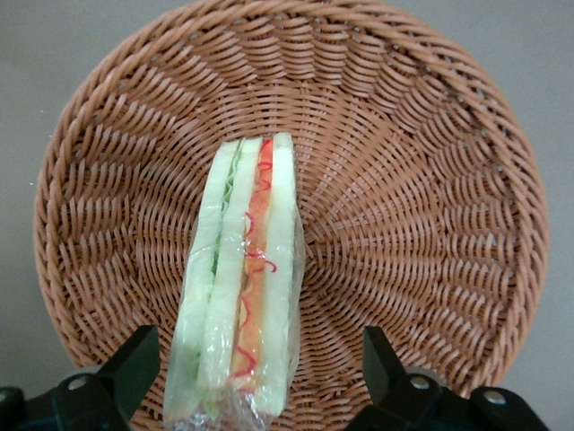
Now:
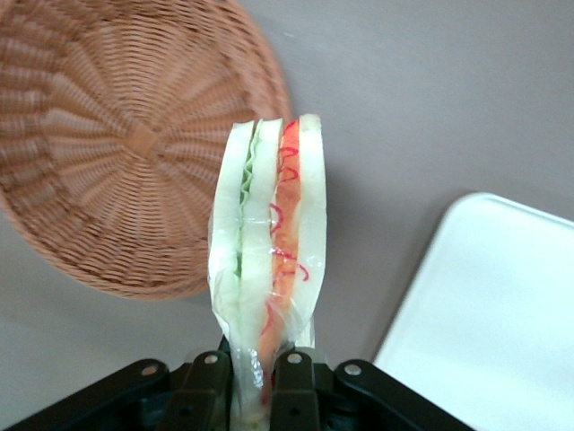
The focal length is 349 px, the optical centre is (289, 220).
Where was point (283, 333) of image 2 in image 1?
moved
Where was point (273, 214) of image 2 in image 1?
moved
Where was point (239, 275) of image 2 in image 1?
moved
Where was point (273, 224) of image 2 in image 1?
moved
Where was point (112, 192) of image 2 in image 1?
hidden
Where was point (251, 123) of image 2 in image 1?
moved
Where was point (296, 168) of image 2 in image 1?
moved
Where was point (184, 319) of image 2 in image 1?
out of view
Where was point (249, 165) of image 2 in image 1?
moved
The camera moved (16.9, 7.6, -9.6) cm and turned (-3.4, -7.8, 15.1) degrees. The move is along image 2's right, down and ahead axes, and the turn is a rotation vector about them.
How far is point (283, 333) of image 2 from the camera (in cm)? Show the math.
Match in image 1: it moved, so can't triangulate
Depth by eye ~ 12.4 cm
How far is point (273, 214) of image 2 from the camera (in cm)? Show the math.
Match in image 1: it moved, so can't triangulate
Depth by eye ~ 13.7 cm
